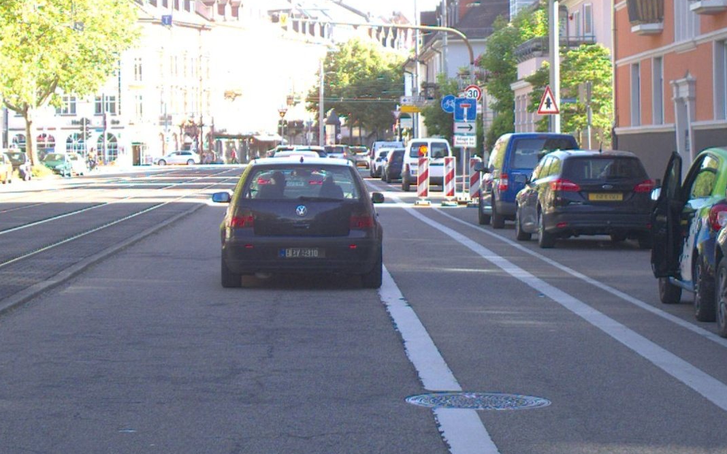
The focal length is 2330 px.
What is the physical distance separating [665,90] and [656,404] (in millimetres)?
41261

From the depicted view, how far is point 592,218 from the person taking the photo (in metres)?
34.5

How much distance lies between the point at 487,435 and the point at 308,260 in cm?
1133

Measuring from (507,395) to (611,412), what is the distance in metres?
1.02

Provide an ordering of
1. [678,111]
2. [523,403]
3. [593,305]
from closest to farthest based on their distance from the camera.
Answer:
[523,403] → [593,305] → [678,111]

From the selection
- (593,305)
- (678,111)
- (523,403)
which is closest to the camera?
(523,403)

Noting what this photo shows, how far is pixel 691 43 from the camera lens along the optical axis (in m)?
50.2

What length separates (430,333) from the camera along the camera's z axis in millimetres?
18778

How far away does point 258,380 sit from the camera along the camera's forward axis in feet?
49.2

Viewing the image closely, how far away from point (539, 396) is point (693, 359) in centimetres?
281

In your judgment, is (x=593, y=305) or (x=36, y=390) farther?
(x=593, y=305)

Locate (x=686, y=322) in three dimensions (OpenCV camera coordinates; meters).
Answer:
(2.82, 0.83, 20.47)

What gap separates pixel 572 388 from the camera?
14701mm

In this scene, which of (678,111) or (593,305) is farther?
(678,111)

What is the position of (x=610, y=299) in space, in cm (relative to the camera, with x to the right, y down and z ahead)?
(250, 73, 2364)

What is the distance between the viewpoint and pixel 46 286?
922 inches

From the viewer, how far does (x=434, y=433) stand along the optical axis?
40.6 ft

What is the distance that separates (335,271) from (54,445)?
11.9 meters

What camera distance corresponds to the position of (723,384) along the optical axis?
1513 centimetres

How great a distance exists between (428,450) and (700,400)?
3.12 metres

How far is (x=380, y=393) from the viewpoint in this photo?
14.3 m

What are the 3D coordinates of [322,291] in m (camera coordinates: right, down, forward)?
(-0.42, 0.66, 24.01)

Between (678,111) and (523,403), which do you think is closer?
(523,403)
